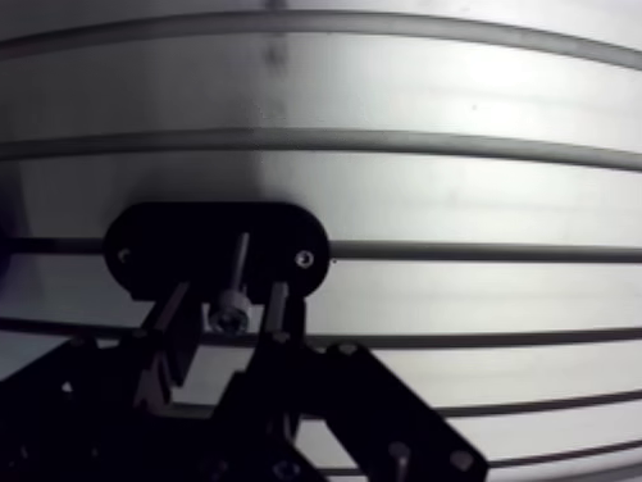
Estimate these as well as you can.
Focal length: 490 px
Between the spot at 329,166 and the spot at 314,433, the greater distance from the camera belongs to the spot at 314,433.
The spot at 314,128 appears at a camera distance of 20.0 cm.
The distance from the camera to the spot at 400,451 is 9.3 cm.
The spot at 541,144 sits 20.7 cm from the camera.
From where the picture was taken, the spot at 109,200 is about 21.2 cm away.
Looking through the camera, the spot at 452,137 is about 20.7 cm away.
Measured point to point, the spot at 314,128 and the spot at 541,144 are 10.4 cm apart.
